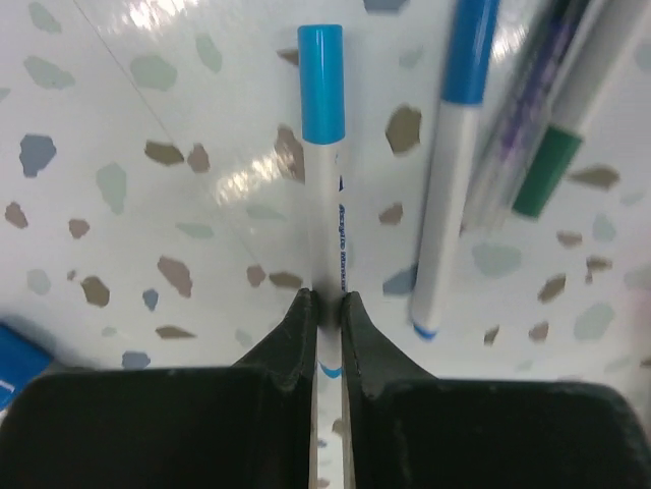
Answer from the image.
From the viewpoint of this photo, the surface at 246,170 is 14.4 centimetres away.
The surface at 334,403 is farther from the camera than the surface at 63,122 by 6.3 centimetres.
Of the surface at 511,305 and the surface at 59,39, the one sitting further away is the surface at 511,305.
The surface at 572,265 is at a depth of 15.7 centimetres.
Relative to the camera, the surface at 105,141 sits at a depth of 14.1 centimetres.
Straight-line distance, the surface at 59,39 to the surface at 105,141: 3.3 centimetres.
